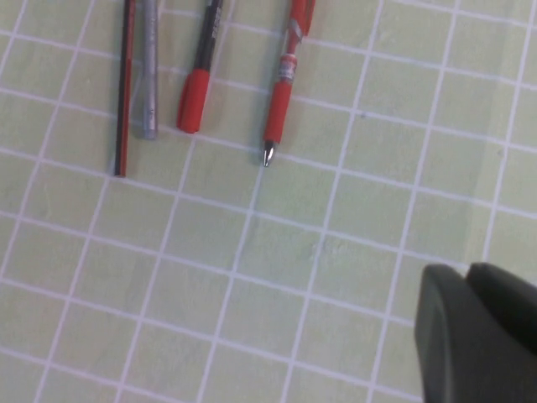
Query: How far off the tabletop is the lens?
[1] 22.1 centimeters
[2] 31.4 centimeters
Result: 2
